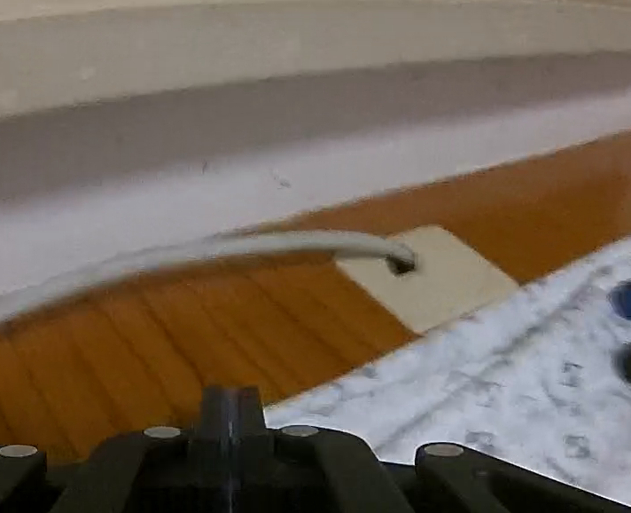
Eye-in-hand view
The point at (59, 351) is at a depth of 200 mm.
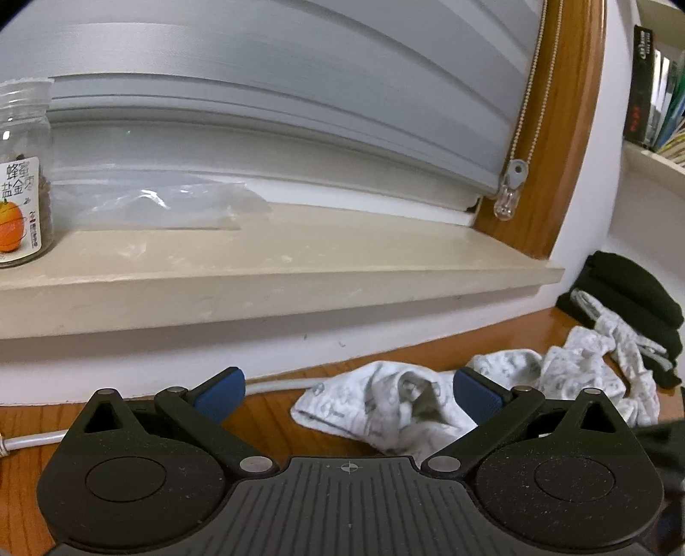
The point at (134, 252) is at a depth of 128 mm.
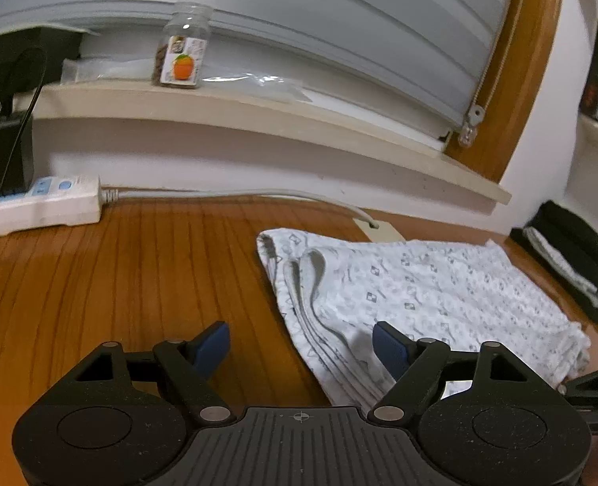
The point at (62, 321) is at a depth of 128 mm.
